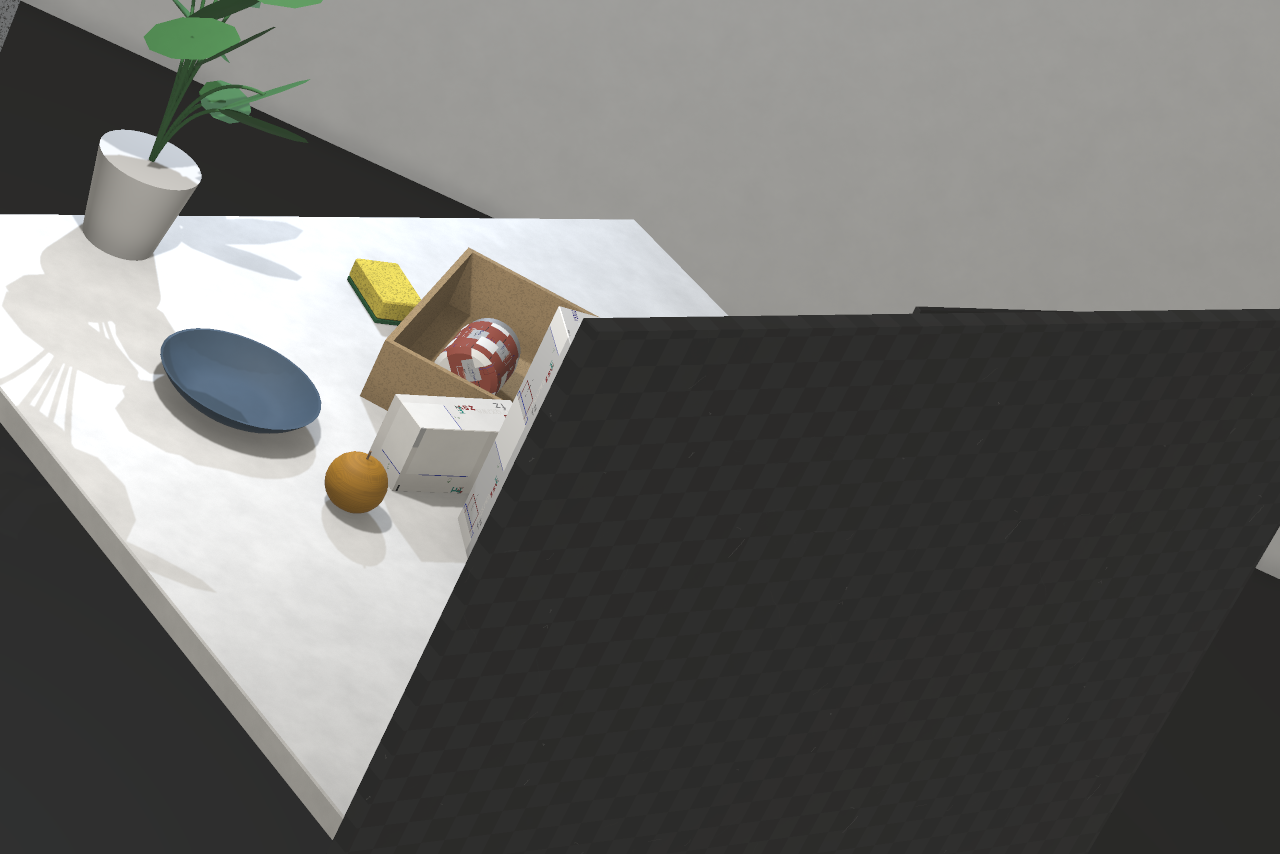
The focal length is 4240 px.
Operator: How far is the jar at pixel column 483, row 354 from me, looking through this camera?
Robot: The distance from the camera to the jar at pixel column 483, row 354 is 4.62 m.
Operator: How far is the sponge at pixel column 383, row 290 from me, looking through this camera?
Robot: The distance from the camera to the sponge at pixel column 383, row 290 is 4.75 m.
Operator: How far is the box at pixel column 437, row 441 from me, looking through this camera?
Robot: The distance from the camera to the box at pixel column 437, row 441 is 4.44 m.
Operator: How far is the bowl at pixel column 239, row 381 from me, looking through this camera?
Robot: The distance from the camera to the bowl at pixel column 239, row 381 is 4.51 m.
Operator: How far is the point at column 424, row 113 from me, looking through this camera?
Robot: The distance from the camera to the point at column 424, row 113 is 7.05 m.
